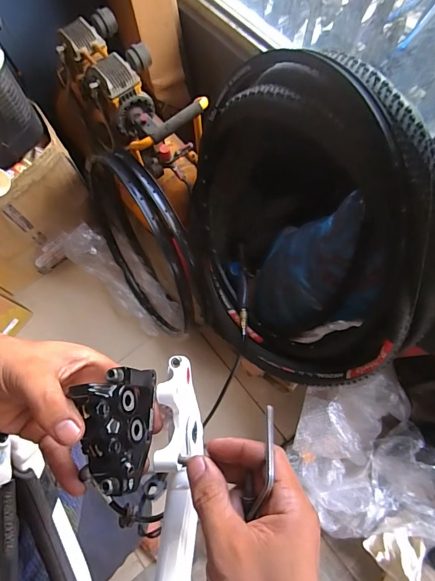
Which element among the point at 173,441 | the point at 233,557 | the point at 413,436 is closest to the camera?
the point at 233,557

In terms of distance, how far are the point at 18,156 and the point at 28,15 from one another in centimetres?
45.9

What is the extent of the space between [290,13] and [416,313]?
155.5 centimetres

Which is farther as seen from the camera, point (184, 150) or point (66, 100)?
point (66, 100)

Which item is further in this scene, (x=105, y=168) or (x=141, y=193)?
(x=105, y=168)

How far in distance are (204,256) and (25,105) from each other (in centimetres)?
60.9

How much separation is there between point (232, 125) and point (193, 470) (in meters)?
0.809

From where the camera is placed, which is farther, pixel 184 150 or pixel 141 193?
pixel 184 150

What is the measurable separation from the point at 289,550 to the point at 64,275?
4.461 feet

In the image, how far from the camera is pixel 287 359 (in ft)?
2.896

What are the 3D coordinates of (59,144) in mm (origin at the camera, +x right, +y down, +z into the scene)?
(-445, -407, 1074)

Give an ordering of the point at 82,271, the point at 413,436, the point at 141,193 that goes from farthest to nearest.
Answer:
the point at 82,271 > the point at 413,436 > the point at 141,193

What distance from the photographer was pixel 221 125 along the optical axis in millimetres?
895

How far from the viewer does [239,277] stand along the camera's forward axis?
1.081 m

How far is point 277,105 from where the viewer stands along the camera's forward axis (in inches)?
29.31

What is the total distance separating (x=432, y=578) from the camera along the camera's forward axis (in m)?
1.063

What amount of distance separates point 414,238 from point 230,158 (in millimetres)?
534

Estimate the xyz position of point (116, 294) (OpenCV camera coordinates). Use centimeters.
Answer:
(-37.7, 1.9, 138.9)

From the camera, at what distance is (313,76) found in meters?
0.660

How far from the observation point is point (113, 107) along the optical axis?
1.034 m

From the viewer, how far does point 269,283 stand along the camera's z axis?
1.042 m

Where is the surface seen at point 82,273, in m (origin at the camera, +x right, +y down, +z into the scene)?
(-0.501, -0.060, 1.381)

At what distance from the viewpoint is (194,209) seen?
1075mm
